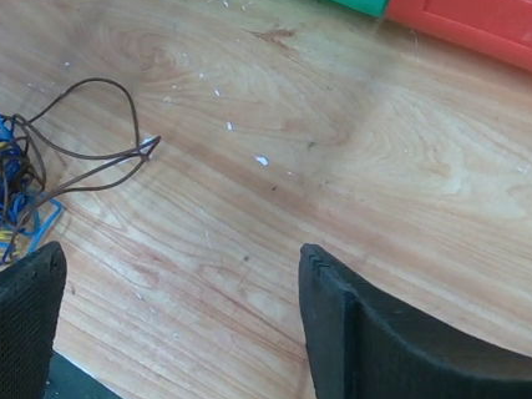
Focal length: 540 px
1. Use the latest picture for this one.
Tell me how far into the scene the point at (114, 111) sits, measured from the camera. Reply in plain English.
The point at (114, 111) sits about 29.5 centimetres away.
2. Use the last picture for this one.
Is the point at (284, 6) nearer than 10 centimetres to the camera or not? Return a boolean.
False
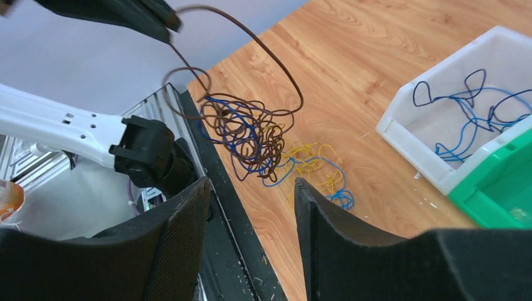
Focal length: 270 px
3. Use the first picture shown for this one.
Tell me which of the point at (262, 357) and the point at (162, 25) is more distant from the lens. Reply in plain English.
The point at (162, 25) is deeper.
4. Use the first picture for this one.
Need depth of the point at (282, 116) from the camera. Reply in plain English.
Close to 28.1 centimetres.
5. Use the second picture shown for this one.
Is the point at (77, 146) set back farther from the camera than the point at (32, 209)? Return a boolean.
False
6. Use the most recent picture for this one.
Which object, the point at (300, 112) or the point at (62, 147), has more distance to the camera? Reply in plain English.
It's the point at (300, 112).
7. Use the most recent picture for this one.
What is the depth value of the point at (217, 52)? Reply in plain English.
The camera is 67.9 centimetres from the point at (217, 52).
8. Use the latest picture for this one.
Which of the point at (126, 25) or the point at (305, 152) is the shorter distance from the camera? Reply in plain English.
Closer: the point at (126, 25)
